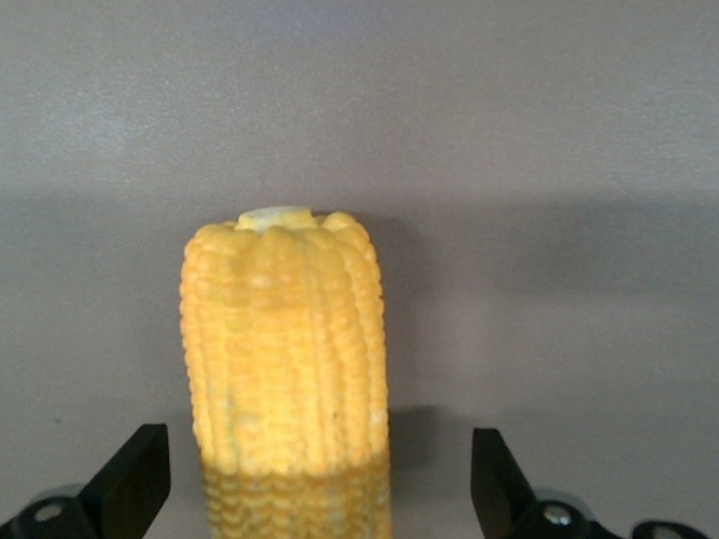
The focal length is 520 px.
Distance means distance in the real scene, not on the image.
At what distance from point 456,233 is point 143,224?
0.095 metres

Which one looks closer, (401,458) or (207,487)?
(207,487)

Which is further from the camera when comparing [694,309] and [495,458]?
[694,309]

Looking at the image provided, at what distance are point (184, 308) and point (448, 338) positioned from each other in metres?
0.078

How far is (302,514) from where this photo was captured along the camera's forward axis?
0.121 m

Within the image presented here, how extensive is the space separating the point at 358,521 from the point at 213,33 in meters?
0.138

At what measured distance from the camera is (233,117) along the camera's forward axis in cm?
15.0

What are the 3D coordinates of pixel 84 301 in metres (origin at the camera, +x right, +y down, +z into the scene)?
(-0.087, 0.010, 0.163)

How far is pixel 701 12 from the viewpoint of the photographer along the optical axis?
13.8cm

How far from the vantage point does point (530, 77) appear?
14.4cm

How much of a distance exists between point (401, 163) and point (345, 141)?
0.017 metres

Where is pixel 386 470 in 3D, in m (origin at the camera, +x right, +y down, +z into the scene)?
(0.007, 0.053, 0.137)

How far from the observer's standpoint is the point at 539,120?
5.73 inches

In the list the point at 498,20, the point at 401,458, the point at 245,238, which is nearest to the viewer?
the point at 245,238

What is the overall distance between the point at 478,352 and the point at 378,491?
0.052 m

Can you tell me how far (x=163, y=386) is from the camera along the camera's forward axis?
6.57 inches

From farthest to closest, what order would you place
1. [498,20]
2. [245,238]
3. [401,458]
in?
[401,458] → [498,20] → [245,238]

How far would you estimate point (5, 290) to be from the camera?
164 mm

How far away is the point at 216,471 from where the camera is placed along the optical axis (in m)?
0.124

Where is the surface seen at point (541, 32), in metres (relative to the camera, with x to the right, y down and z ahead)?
(0.051, -0.066, 0.141)

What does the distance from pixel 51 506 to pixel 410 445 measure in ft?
0.325

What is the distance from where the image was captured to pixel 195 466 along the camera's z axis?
0.171 m

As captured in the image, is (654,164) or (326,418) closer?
(326,418)
